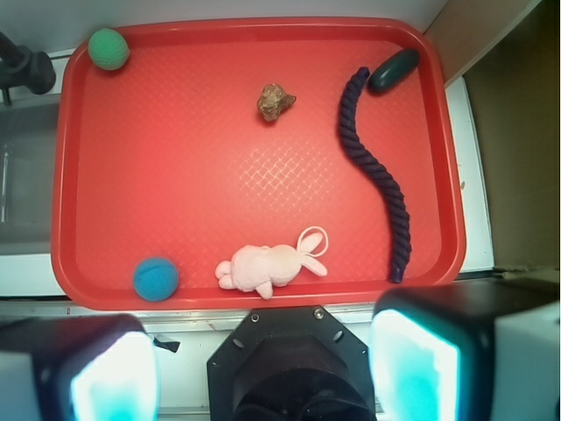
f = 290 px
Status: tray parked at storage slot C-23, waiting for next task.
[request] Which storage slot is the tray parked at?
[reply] The tray is parked at storage slot C-23.
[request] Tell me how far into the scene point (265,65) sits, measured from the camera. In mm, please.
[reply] 310
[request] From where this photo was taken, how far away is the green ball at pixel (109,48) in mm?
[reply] 286
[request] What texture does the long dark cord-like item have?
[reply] Twisted, with spiral ridges
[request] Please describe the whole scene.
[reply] A red tray seen from above holds a few scattered items: a green ball, a blue ball, a small brown lump, a dark oval object, a dark blue rope and a pink plush toy. The black parts of a gripper, with bright bluish glowing areas, show along the bottom of the view.
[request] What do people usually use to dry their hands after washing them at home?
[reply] A towel
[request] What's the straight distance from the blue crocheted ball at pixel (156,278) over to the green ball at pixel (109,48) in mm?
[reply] 241
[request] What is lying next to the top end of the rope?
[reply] A smooth, dark oval object is next to the top end of the rope.
